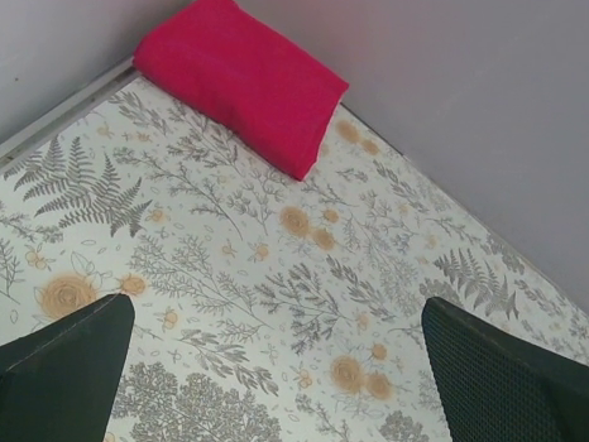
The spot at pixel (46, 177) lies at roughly 17.7 in from the camera.
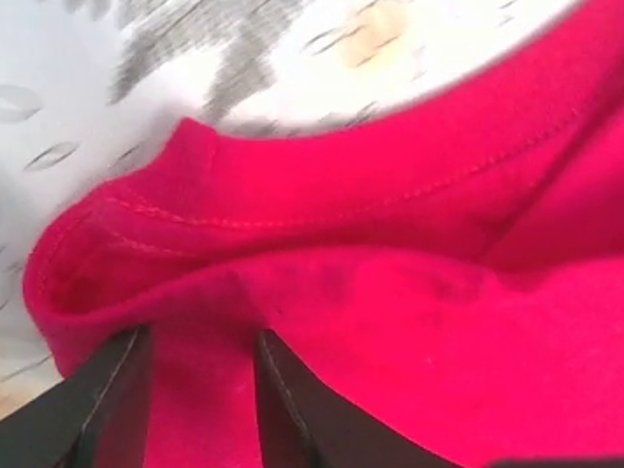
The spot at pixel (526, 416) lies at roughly 7.0 in from the camera.
